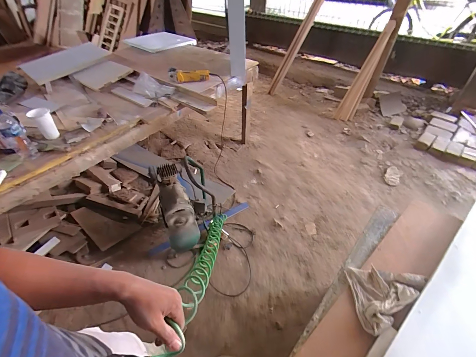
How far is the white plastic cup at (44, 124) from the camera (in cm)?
111.4
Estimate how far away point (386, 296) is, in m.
0.680
